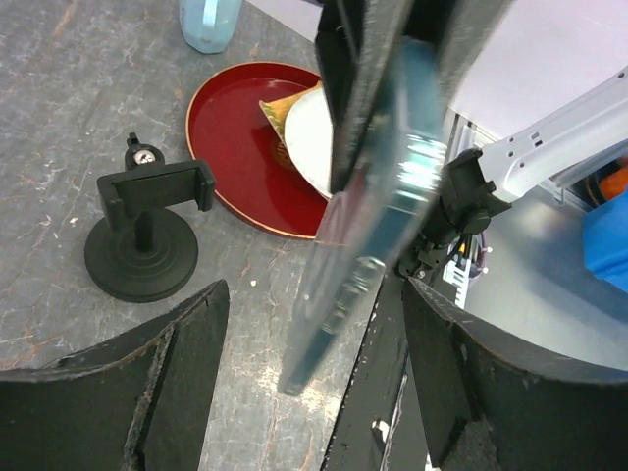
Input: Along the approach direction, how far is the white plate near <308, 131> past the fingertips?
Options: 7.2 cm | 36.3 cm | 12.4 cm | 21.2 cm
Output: 36.3 cm
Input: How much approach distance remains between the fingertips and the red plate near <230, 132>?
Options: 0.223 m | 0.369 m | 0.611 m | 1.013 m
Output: 0.369 m
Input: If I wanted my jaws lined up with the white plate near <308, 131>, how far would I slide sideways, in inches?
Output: 0.5 in left
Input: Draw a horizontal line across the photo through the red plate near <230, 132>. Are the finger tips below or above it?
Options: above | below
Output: below
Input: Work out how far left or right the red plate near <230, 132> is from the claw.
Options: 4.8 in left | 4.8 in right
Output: 4.8 in left
